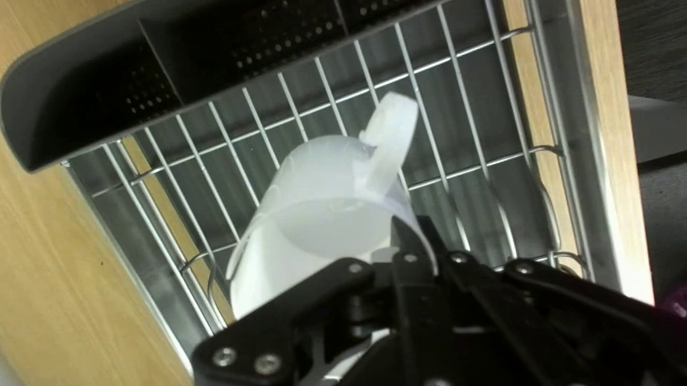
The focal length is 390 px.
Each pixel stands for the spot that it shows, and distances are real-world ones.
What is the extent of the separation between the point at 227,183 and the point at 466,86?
211mm

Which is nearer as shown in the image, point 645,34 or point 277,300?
point 277,300

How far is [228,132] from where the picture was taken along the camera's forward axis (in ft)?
1.066

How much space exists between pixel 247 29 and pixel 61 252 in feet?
1.099

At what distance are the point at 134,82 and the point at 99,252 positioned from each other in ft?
0.716

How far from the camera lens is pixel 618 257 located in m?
0.246

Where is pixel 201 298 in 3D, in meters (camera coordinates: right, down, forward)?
(-0.130, 0.095, 0.360)

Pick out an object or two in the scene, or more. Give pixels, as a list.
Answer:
- white mug (322, 172)

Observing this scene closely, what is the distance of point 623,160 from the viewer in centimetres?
34.2

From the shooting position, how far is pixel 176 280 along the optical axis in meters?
0.334

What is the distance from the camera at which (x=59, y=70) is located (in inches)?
9.13

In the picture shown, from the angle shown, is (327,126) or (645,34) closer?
(327,126)

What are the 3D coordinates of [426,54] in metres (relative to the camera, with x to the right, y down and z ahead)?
(0.061, -0.103, 0.288)

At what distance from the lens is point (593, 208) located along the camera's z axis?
0.253m

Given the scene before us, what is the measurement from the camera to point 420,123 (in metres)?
0.310

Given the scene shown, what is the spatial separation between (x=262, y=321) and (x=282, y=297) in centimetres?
1.1

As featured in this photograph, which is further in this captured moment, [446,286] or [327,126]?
[327,126]

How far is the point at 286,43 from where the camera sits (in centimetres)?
28.4
